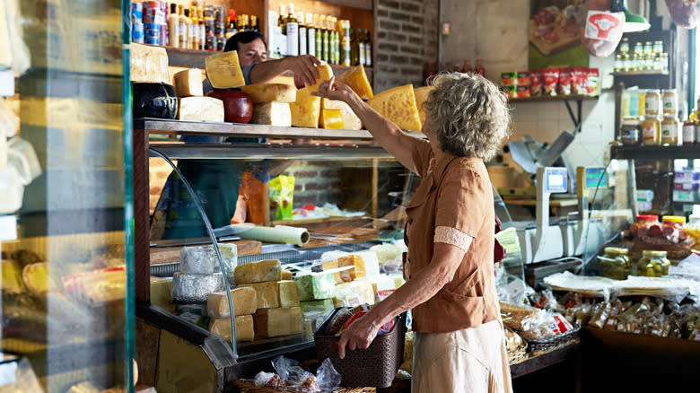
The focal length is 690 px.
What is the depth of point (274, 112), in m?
2.314
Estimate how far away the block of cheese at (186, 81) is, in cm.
215.4
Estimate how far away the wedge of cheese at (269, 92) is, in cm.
231.2
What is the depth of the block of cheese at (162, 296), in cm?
218.6
